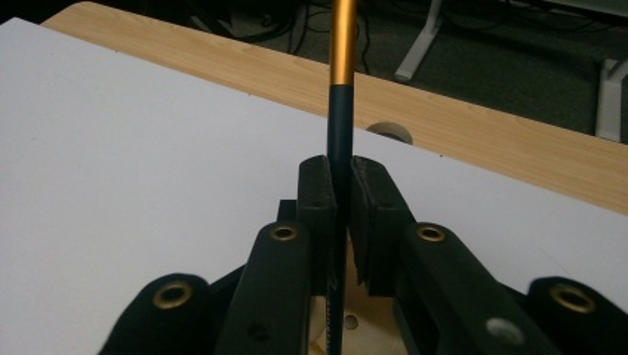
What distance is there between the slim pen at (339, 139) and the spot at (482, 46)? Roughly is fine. 1767 millimetres
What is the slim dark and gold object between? The two black gripper jaws
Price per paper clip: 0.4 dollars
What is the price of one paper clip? One paper clip costs 0.4 dollars.
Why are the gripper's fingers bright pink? The gripper's fingers aren't pink; they are black.
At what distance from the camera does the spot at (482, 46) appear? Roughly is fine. 1534 millimetres
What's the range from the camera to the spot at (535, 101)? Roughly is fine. 1326 millimetres
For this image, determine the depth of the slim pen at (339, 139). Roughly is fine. 85 millimetres
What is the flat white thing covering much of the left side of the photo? A white board or sheet
